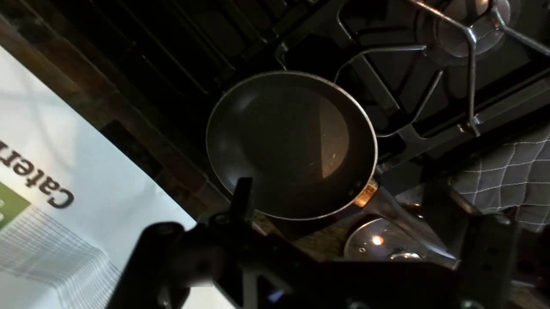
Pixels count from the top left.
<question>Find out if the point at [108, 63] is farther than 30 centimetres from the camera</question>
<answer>Yes.</answer>
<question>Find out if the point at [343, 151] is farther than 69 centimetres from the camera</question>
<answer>No.</answer>
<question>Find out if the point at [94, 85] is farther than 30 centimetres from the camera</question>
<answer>Yes.</answer>
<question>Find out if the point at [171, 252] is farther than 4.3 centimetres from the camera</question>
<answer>Yes.</answer>
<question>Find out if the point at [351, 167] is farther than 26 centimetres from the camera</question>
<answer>Yes.</answer>
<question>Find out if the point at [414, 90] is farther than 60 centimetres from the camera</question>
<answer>No.</answer>
